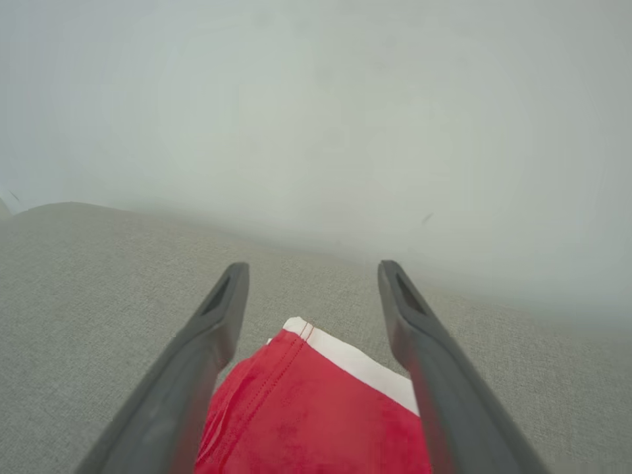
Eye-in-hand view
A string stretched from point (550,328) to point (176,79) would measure 21.0 inches.
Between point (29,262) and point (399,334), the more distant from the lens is point (29,262).
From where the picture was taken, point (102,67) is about 19.6 inches away.
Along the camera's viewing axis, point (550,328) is 10.5 inches out.
